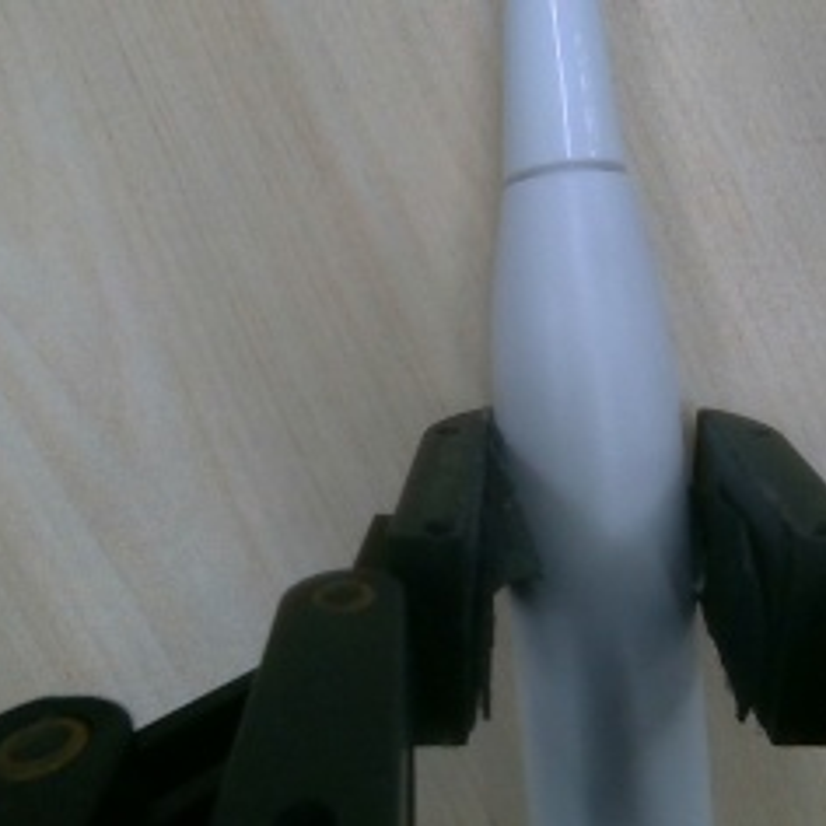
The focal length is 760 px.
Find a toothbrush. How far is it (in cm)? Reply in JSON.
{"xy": [582, 355], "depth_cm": 8.4}
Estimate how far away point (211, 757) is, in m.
0.065
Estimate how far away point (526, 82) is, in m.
0.086
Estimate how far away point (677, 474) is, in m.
0.088
